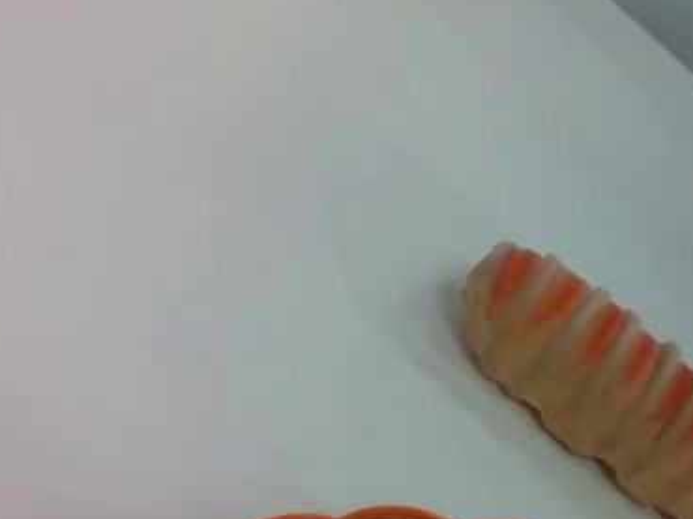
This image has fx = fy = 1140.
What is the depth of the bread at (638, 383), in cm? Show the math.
Real span ≈ 5.1 cm
Edges: (583, 456), (670, 343)
Span in the image = √((670 − 583)² + (456 − 343)²) = 143 px
Distance from the camera = focal length × real span ÷ span in the image = 1140 × 5.1 ÷ 143 = 40.7 cm
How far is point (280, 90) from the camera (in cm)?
43.7
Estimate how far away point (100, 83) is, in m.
0.373
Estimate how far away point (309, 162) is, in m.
0.415
